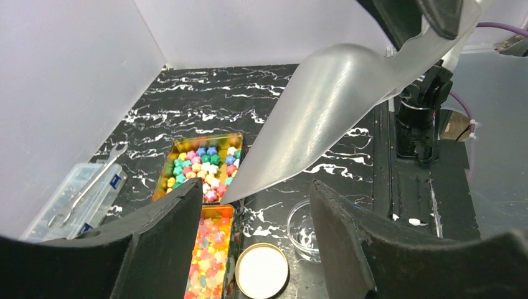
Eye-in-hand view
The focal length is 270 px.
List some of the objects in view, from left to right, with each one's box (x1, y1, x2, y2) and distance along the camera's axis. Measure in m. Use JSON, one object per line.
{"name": "clear plastic box", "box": [22, 163, 127, 243], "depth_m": 0.545}
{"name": "yellow candy tray", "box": [152, 133, 248, 213], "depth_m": 0.608}
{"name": "colorful star candy", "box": [184, 217, 232, 299], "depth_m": 0.438}
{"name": "yellow candy tray", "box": [184, 205, 242, 299], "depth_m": 0.498}
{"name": "round white lid", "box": [235, 244, 288, 299], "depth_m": 0.429}
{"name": "clear glass bowl", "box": [287, 199, 321, 263], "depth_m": 0.460}

